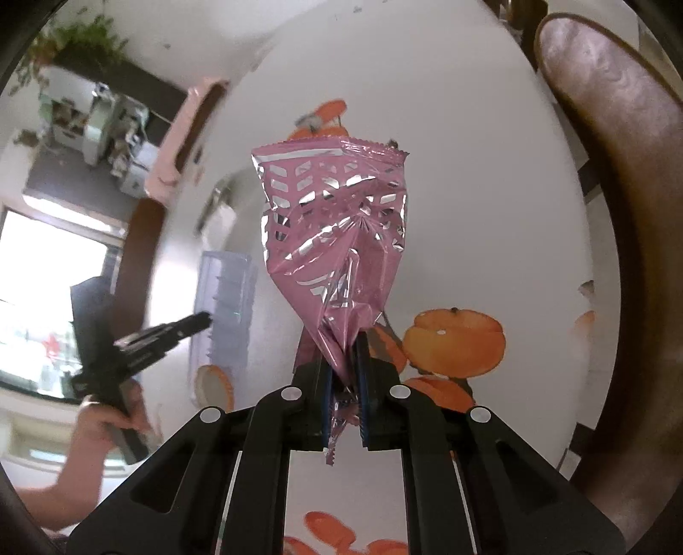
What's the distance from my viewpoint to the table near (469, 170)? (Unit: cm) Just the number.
17

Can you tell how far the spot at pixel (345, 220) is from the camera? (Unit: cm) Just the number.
10

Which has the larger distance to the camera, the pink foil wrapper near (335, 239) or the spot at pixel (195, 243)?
spot at pixel (195, 243)

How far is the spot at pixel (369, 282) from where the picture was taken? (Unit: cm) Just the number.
11

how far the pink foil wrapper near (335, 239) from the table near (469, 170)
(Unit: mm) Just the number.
135

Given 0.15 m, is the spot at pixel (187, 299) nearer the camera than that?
no

